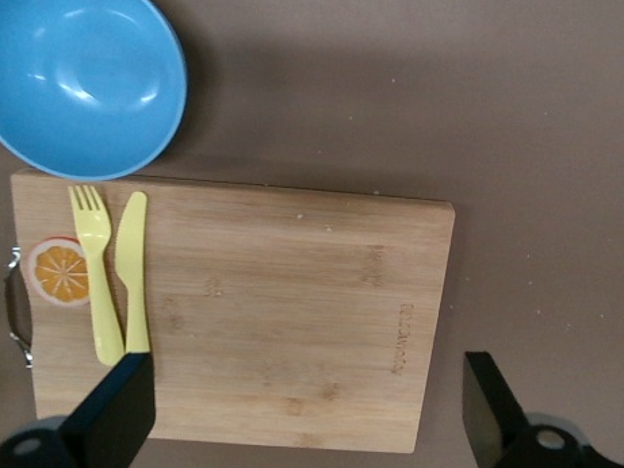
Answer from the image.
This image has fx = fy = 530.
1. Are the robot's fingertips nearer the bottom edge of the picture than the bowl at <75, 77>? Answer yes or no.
Yes.
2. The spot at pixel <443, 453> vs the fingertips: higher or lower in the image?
The spot at pixel <443, 453> is lower in the image.
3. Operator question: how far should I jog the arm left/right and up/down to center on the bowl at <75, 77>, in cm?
Move 17.2 cm to the left and 10.5 cm up.
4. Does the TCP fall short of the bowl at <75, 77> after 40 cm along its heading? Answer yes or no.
no
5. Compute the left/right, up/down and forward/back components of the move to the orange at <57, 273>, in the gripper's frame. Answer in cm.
The fingertips will meet the orange at <57, 273> after a gripper-frame move of 20.8 cm to the left, 4.2 cm down and 23.1 cm forward.
